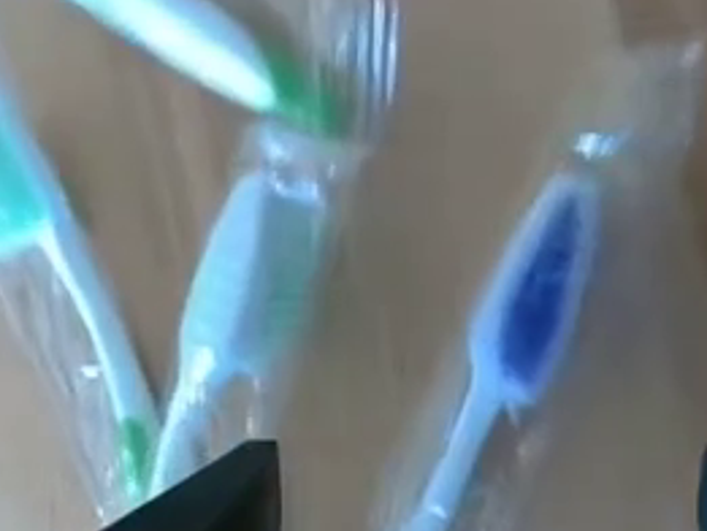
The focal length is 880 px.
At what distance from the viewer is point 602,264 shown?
123mm

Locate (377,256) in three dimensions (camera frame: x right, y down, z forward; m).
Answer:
(0.004, -0.001, 0.137)

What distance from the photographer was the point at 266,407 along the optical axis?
14.3cm

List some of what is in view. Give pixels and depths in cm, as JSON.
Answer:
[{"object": "blue-headed brush", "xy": [494, 380], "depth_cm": 12.3}]

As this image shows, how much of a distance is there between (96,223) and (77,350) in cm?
2.3

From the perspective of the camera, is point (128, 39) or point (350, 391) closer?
point (350, 391)

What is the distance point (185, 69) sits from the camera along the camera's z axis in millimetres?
149

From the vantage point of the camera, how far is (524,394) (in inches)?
4.78

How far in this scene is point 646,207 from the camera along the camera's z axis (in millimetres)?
121

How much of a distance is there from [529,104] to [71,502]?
0.343 ft

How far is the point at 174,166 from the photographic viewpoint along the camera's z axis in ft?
0.50

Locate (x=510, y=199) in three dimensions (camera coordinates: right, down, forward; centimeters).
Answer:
(2.3, -1.0, 12.9)

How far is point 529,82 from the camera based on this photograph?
130 millimetres

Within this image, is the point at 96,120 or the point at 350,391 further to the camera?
the point at 96,120

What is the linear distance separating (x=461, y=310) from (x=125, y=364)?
60mm

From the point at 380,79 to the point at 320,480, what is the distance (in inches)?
2.50

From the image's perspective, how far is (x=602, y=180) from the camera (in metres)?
0.12
